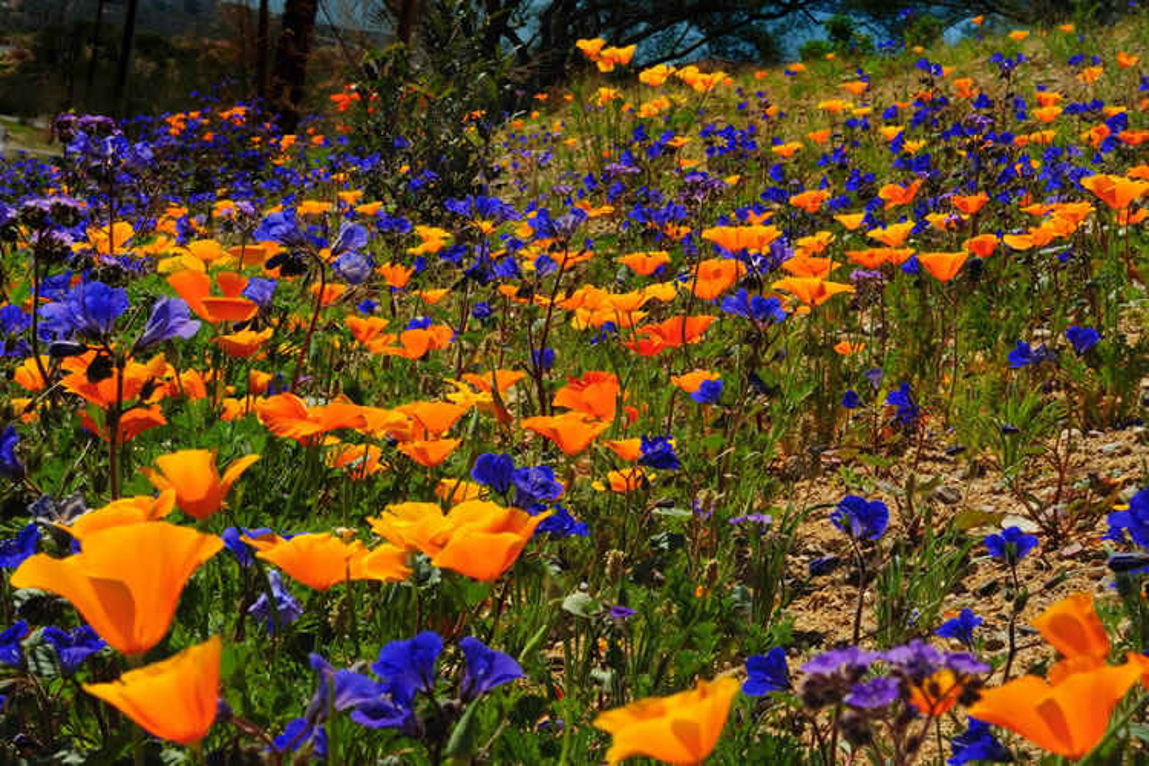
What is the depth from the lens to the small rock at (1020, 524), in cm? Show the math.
Opposite edges: (1002, 519), (1040, 528)
Real span parallel to the image plane ≈ 11.6 cm
Span in pixels = √((1040 − 1002)² + (528 − 519)²) = 39 px
Focal length ≈ 960 px
Depth = focal length × real span ÷ span in pixels = 960 × 11.6 ÷ 39 = 285.5 cm
